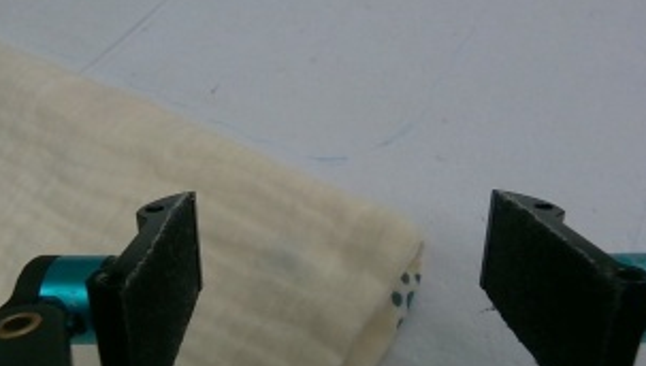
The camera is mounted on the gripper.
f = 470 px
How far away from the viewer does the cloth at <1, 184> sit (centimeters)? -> 16.2 cm.
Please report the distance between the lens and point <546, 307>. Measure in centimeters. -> 8.1 cm.
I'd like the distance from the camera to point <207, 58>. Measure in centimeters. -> 19.1 cm.
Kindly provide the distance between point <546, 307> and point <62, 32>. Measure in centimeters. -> 22.5 cm.
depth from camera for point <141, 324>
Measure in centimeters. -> 6.7 cm.
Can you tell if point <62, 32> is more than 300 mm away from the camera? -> No.
